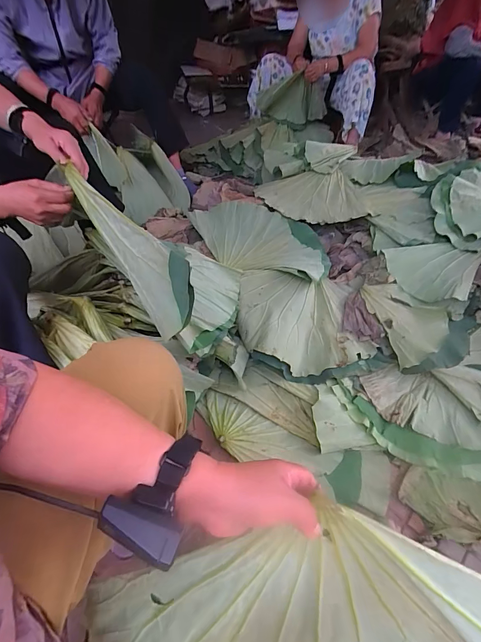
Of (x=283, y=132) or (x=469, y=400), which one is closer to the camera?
(x=469, y=400)

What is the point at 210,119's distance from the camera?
2.466 m

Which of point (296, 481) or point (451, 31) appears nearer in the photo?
point (296, 481)

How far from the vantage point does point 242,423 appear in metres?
0.842

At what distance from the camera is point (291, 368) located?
90.5 centimetres

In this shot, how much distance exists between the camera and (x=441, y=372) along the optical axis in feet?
2.819

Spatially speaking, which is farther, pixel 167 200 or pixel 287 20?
pixel 287 20

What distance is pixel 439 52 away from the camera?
2114 mm

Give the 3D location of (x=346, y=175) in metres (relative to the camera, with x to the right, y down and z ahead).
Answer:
(0.432, -0.592, 1.372)

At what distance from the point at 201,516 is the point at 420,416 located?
2.271 feet

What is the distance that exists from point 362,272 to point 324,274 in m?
0.145

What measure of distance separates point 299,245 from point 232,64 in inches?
74.76

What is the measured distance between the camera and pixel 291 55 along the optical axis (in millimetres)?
2012

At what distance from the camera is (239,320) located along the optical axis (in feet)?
3.087

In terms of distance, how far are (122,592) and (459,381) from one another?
2.779 feet

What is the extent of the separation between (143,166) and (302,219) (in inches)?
36.25

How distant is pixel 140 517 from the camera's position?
0.271 m

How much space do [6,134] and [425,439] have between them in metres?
1.191

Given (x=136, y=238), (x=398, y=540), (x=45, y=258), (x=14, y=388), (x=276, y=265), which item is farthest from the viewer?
(x=45, y=258)

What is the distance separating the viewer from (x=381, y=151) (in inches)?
82.93

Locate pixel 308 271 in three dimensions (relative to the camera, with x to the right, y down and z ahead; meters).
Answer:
(0.207, -0.150, 1.022)

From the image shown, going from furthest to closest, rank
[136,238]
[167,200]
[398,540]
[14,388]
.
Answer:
[167,200], [136,238], [398,540], [14,388]

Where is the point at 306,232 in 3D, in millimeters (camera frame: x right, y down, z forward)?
(234, -314, 1194)
